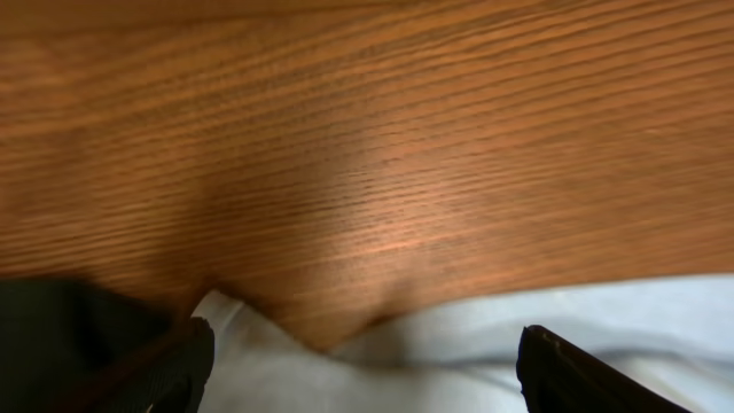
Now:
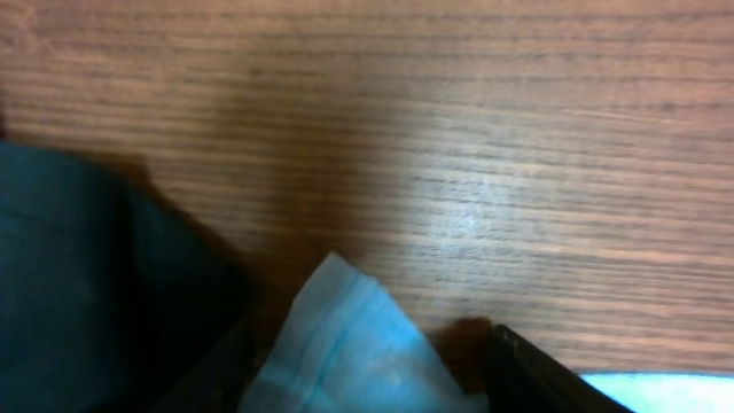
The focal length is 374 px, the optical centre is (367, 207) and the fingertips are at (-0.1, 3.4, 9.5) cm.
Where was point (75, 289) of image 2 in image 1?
[54, 350]
